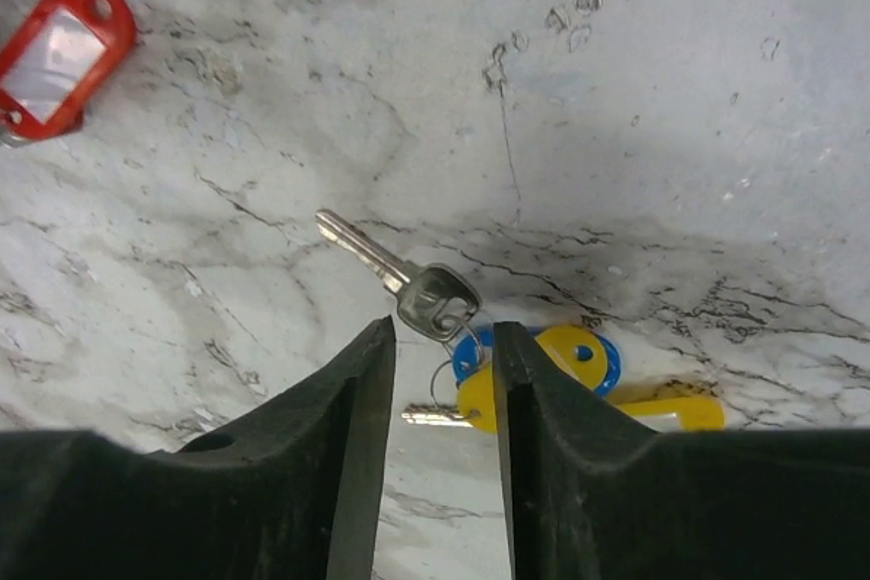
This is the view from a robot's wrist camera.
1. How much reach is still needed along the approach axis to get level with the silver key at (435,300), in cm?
1.3 cm
